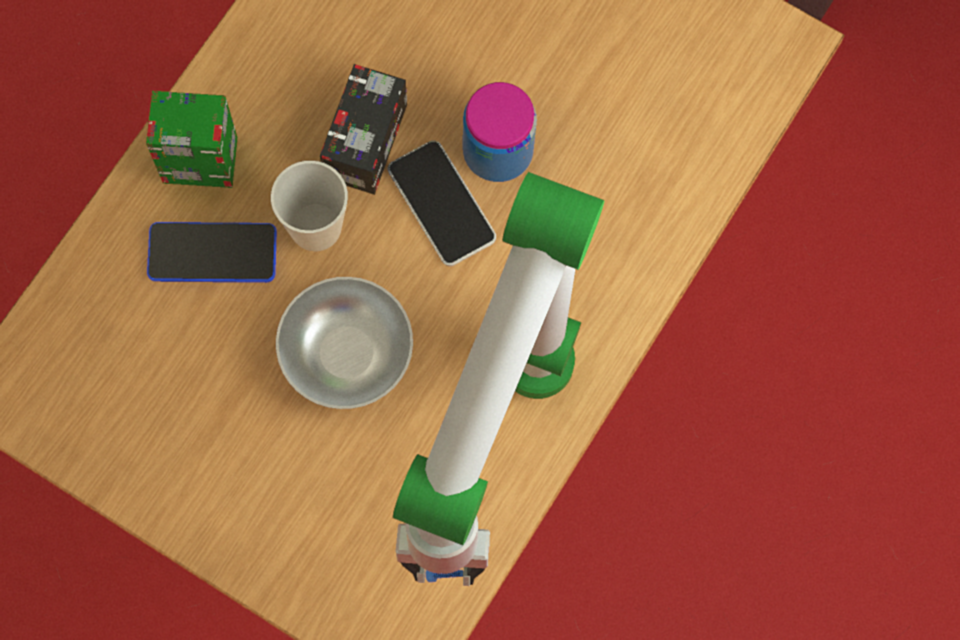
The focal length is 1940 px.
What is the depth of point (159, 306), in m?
2.309
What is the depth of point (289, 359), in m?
2.266
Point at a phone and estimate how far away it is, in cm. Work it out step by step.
Location: (212, 252)
Edge pixels: (148, 251), (275, 253)
Apparent span = sqrt((275 - 148)**2 + (253 - 251)**2) = 127 px
Real span ~ 15.1 cm
Depth = focal length * real span / apparent span = 1940 * 15.1 / 127 = 230.7 cm
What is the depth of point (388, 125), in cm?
228.9
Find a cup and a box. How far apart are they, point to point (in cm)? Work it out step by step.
Cup: pixel (310, 204), depth ~ 234.1 cm
Box: pixel (365, 127), depth ~ 228.8 cm
Difference across the image ~ 11.2 cm
Depth difference = 234.1 - 228.8 = 5.3 cm
Total distance = sqrt(difference across the image**2 + depth difference**2) = sqrt(11.2**2 + 5.3**2) = 12.4 cm
